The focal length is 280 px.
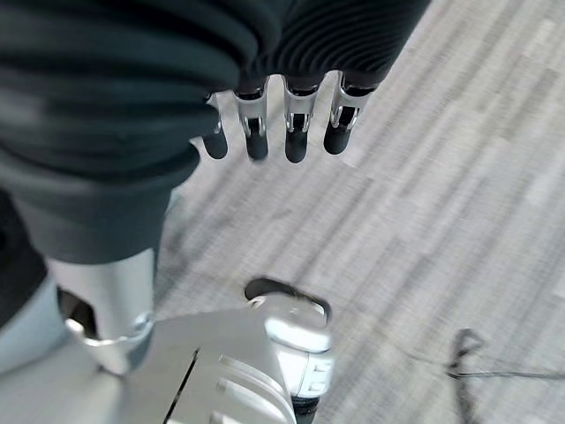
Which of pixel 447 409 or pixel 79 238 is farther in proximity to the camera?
pixel 447 409

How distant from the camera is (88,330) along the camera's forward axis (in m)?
0.084

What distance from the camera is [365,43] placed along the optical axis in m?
0.086

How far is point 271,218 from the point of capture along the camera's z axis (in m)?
0.628

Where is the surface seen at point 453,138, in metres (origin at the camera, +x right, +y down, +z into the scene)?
(0.414, -0.198, 0.632)

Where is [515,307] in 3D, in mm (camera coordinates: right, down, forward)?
(515, 172, 586)

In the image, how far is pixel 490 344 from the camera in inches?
22.67

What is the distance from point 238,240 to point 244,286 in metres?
0.102

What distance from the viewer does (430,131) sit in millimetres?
635

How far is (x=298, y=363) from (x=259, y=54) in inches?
12.08

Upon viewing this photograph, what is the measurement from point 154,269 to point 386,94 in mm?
718

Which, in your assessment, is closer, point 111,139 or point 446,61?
point 111,139

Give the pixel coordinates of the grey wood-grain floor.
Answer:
[441, 193]

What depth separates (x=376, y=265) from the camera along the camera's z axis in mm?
598

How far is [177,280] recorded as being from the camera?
61.8 cm

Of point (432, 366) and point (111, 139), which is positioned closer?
point (111, 139)

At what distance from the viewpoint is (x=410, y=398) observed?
0.559 m

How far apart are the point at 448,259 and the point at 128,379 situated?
25.51 inches
